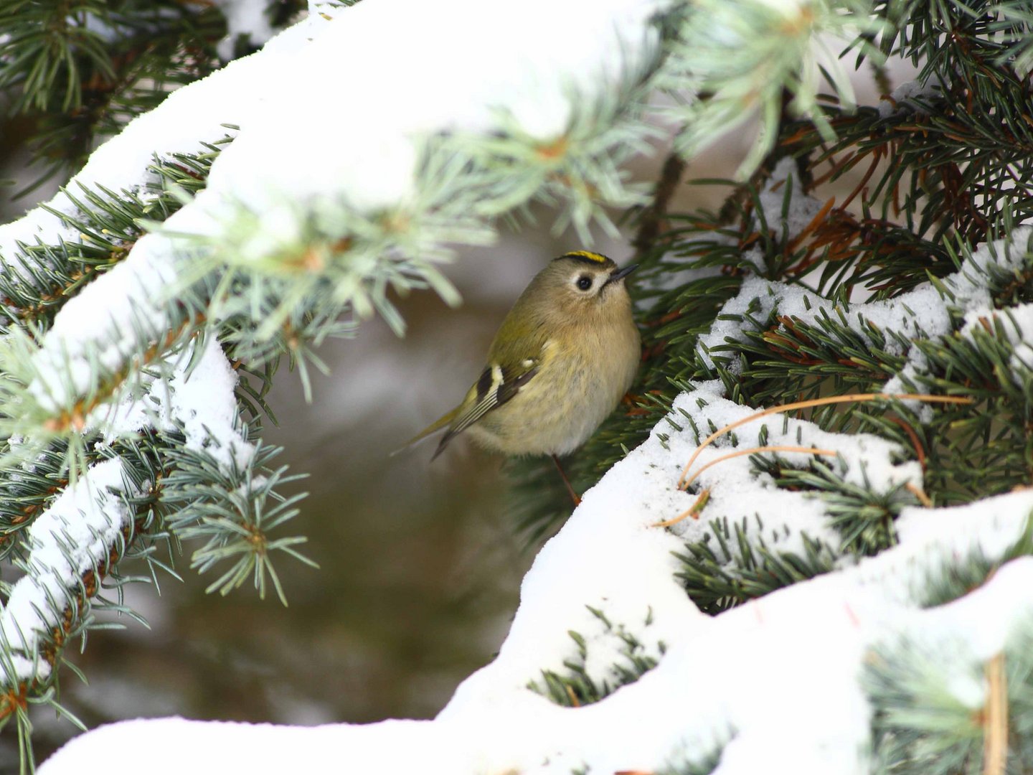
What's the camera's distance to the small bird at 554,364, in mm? ~287 mm
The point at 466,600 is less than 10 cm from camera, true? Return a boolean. false
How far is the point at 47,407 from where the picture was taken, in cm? ~14.4 cm
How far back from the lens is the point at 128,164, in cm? ~18.0 cm
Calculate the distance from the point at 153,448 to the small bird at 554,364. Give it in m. ~0.134 m
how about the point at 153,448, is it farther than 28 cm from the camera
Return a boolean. false
